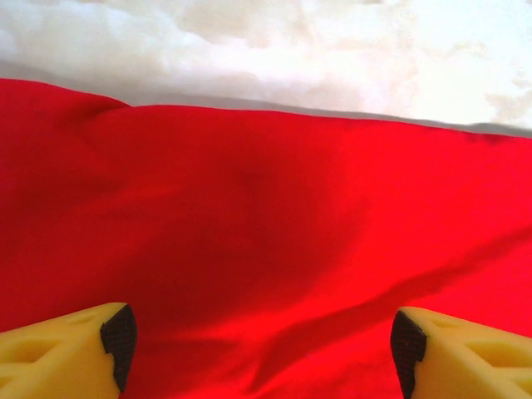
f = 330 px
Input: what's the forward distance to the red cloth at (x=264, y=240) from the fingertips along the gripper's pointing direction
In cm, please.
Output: Around 3.0 cm.
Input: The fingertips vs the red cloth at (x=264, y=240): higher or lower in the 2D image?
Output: Lower.
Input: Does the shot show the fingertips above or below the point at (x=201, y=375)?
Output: Above.
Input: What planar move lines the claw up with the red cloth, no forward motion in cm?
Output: Right 0.0 cm, up 0.8 cm.
